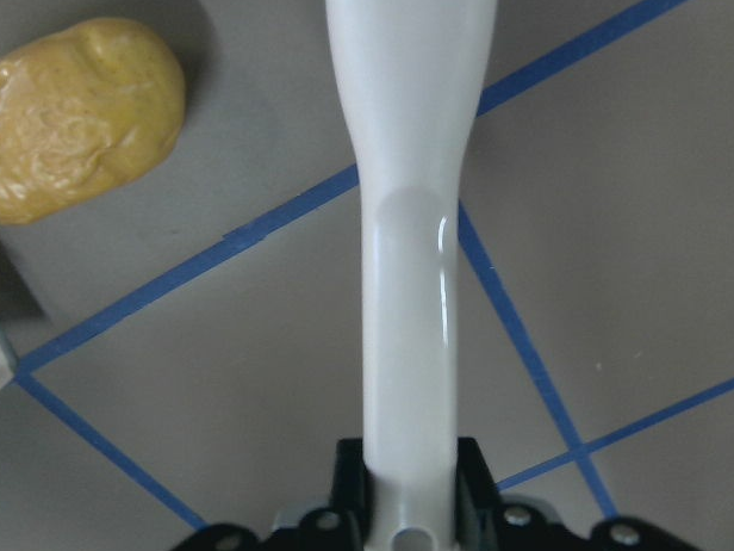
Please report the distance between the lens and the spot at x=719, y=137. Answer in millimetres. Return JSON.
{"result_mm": 263}

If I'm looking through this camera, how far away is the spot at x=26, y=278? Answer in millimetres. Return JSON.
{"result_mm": 268}

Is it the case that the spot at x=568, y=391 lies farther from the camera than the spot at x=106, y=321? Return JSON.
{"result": true}

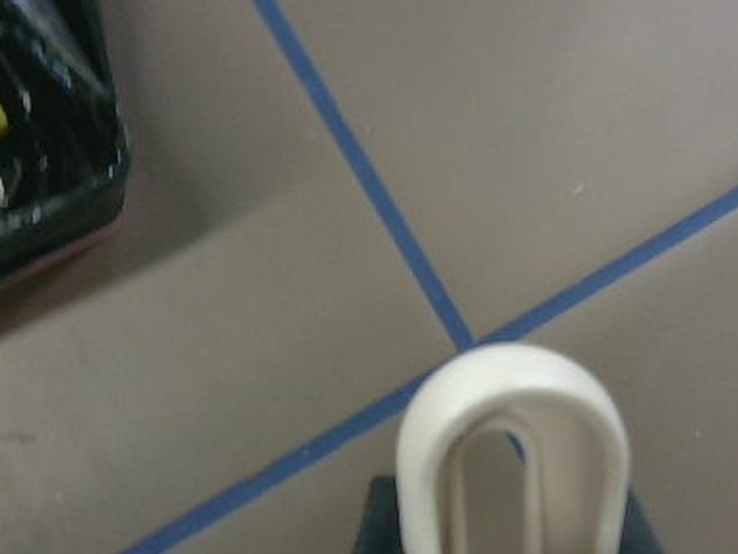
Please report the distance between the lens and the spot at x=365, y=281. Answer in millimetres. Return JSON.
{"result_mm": 390}

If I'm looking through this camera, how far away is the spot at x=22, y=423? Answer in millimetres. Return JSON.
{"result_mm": 356}

